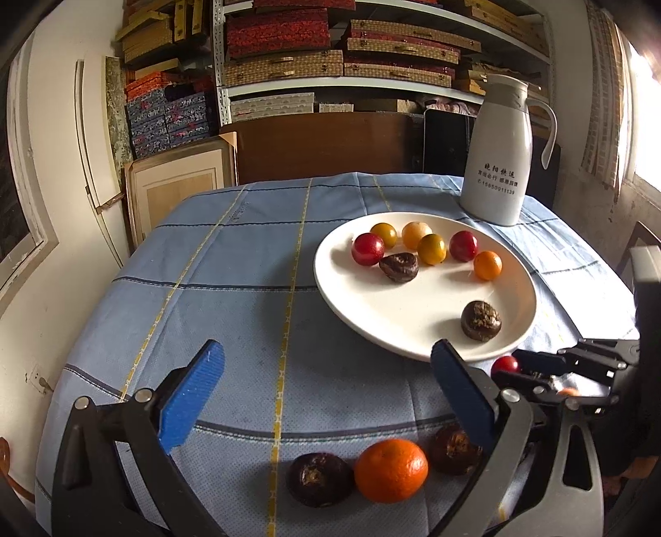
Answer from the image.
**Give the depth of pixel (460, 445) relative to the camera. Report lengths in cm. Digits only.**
12.4

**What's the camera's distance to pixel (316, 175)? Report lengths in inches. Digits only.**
44.1

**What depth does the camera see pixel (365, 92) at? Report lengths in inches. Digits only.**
39.5

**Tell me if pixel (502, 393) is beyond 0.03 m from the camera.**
yes

